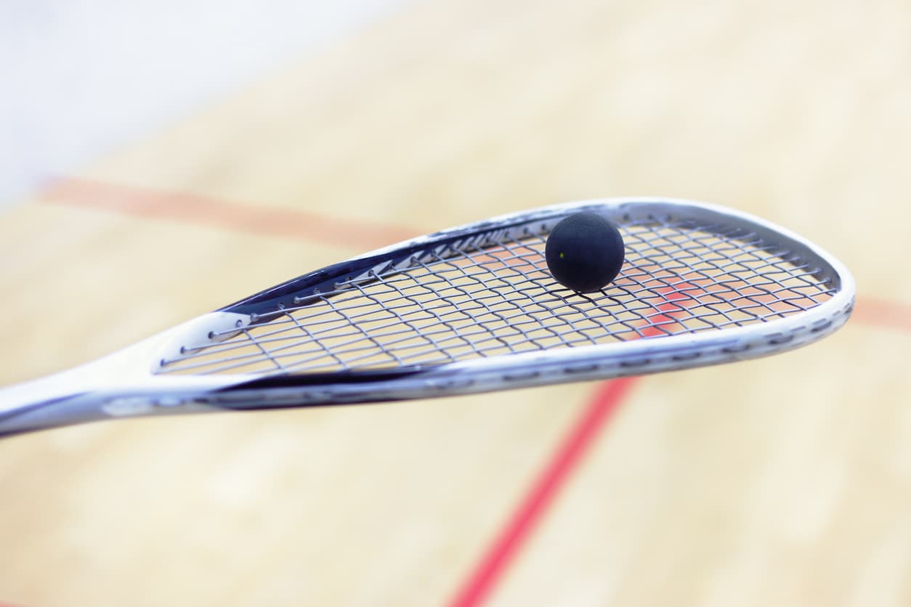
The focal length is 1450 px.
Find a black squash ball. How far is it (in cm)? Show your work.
Location: (584, 252)
Edges: (584, 213), (584, 292)
Apparent size = 292 − 213 = 79 px
Real size ≈ 3.9 cm
Depth = focal length × real size ÷ apparent size = 1450 × 3.9 ÷ 79 = 71.6 cm
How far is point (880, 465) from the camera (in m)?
1.05
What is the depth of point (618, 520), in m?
1.00
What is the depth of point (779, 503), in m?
1.02
